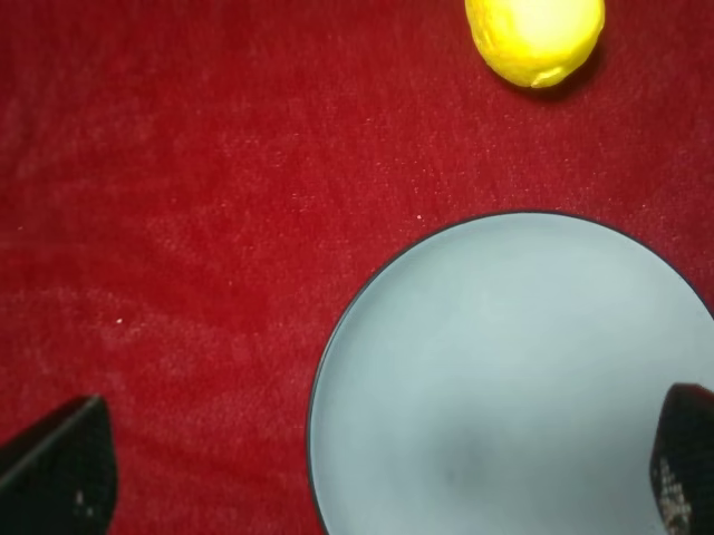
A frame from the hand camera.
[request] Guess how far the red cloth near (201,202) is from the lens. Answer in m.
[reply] The red cloth near (201,202) sits about 0.358 metres away.
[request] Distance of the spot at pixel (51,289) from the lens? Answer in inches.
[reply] It's 13.7 inches away.
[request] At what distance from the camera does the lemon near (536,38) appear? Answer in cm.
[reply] It's roughly 33.2 centimetres from the lens.
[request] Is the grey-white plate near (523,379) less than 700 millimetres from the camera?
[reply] Yes
